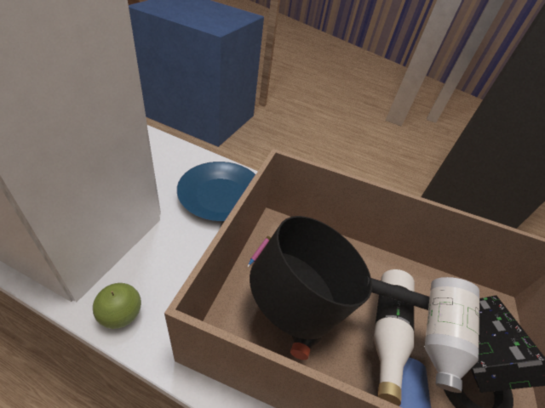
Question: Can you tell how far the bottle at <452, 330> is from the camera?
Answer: ~0.435 m

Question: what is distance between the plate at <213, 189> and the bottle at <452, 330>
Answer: ~0.580 m

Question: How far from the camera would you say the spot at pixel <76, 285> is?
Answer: ~0.554 m

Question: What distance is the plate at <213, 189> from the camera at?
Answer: ~0.814 m

